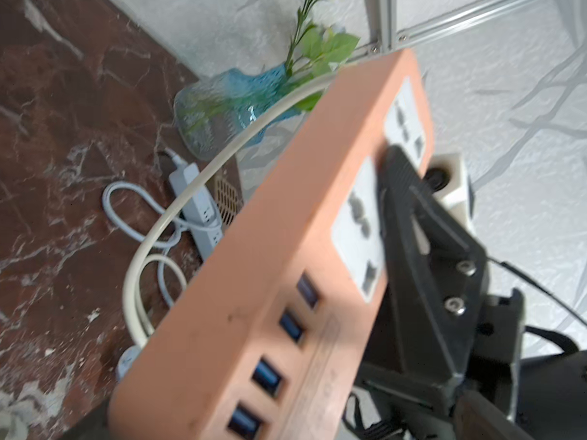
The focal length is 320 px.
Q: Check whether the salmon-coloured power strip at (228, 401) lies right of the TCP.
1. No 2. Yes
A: 1
